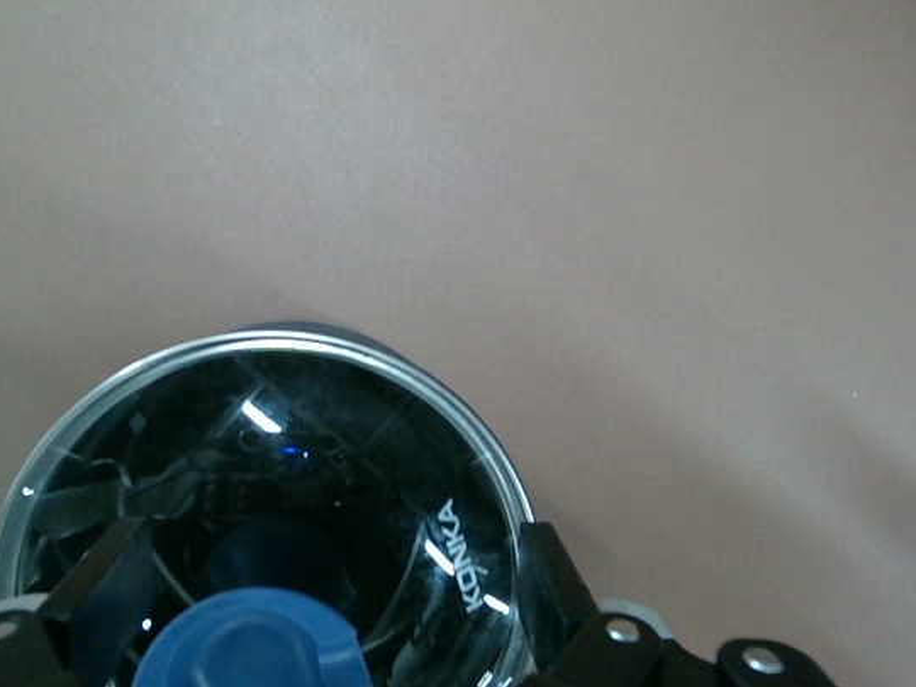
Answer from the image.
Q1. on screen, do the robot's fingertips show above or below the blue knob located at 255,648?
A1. above

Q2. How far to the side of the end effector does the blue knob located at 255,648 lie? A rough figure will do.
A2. left 2cm

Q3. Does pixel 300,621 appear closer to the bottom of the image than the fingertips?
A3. yes

